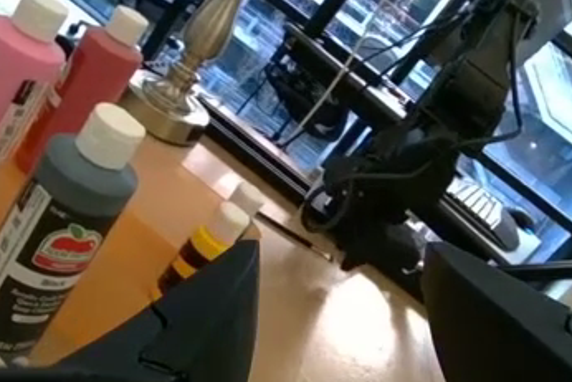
From the fingertips, how far forward (along the gripper axis) is the bottle seen at 75,195? Tell me briefly.
About 5.5 inches, forward only.
